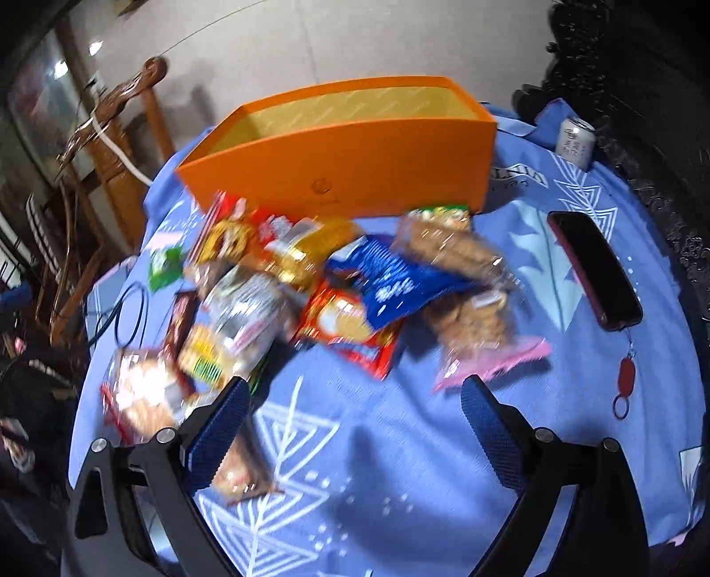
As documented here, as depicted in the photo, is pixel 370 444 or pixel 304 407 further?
pixel 304 407

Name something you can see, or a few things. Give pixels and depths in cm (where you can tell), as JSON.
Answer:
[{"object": "pink-edged packet", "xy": [483, 351], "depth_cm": 15.9}, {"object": "red keyring", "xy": [625, 377]}, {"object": "drink can", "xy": [574, 142]}, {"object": "blue packet", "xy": [390, 284], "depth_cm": 17.7}, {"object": "dark phone", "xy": [594, 271]}]

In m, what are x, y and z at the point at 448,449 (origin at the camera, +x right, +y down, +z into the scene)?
(0.063, 0.101, 0.161)

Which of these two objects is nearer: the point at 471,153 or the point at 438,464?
the point at 438,464

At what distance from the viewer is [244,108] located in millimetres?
343

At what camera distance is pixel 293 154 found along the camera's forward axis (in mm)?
225

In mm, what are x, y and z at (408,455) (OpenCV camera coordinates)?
(36, 105, 165)

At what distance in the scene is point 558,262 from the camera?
22.7cm

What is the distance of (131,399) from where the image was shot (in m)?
0.178

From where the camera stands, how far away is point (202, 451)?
6.6cm

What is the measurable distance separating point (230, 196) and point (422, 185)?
203mm

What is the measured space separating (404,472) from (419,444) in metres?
0.023

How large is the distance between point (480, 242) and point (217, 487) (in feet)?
0.869

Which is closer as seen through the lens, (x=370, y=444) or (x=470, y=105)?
(x=370, y=444)

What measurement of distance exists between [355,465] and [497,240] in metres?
0.244

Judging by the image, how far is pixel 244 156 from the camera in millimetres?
224

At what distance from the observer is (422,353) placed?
0.676ft

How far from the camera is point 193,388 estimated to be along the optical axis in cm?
20.5
